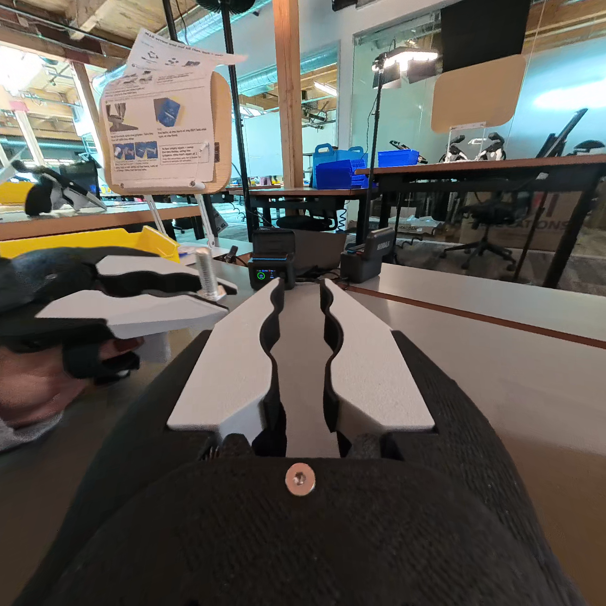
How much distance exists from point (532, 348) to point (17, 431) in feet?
1.493

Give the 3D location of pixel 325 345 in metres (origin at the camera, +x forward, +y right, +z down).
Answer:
(0.285, 0.025, 0.048)

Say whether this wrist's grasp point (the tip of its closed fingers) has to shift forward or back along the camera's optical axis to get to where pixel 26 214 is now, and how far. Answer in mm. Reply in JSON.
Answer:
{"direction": "forward", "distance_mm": 493}

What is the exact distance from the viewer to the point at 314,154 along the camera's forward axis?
2.065 m

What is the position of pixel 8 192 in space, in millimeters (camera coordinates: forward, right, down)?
(1329, -1536, -576)

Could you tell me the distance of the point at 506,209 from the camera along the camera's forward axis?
2.181 m

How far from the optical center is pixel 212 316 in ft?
0.524

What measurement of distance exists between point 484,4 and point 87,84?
6.677 m

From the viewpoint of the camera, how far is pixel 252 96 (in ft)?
15.173

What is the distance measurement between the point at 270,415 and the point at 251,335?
30 mm

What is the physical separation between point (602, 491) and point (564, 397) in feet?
0.265

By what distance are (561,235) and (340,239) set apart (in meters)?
3.652

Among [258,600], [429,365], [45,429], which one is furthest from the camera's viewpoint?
[45,429]

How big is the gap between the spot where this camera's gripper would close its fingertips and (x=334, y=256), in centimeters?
40.5

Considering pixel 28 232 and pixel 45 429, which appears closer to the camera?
pixel 45 429

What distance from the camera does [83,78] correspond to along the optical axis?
4.636 metres

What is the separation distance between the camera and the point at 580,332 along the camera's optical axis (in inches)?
11.58

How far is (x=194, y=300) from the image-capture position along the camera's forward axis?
15.6 centimetres

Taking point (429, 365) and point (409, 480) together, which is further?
point (429, 365)

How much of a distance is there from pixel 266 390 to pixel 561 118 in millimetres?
3874

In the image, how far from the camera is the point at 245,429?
6.8 cm

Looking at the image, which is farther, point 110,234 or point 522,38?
point 522,38

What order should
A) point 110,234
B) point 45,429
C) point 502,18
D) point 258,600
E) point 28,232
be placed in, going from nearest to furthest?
point 258,600 → point 45,429 → point 110,234 → point 28,232 → point 502,18

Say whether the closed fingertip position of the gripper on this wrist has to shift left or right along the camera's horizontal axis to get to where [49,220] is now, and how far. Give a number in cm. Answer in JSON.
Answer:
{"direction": "left", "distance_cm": 54.1}

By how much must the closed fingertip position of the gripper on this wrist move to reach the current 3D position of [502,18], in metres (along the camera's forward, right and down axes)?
(0.798, 0.747, -1.051)

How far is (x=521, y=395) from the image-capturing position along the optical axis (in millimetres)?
213

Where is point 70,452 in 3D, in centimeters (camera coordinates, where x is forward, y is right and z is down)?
(17.9, -16.3, 10.5)
